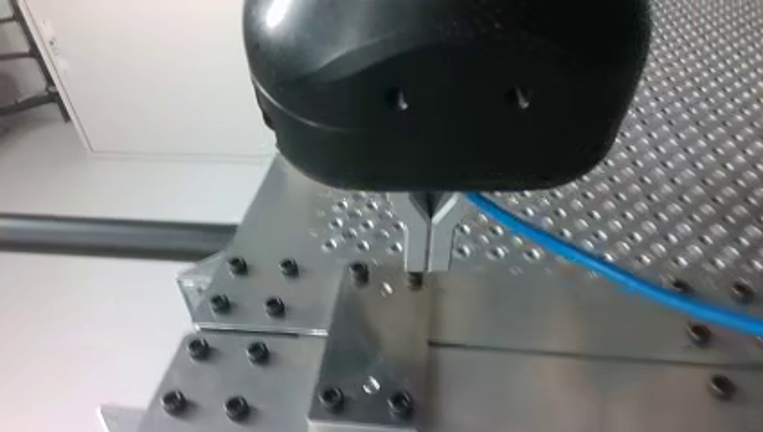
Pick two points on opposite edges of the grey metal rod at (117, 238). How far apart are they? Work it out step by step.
Actual size ≈ 2.6 cm
Edges: (117, 256), (118, 220)
Apparent size = √((118 - 117)² + (256 - 220)²) = 36 px
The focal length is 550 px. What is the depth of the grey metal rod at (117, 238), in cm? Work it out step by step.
Distance from the camera = focal length × actual size / apparent size = 550 × 2.6 / 36 = 39.7 cm
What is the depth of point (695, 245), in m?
0.318
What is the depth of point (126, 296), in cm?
127.8
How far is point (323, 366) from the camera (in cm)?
25.6
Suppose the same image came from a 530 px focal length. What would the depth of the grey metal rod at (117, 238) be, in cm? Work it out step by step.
Distance from the camera = focal length × actual size / apparent size = 530 × 2.6 / 36 = 38.3 cm
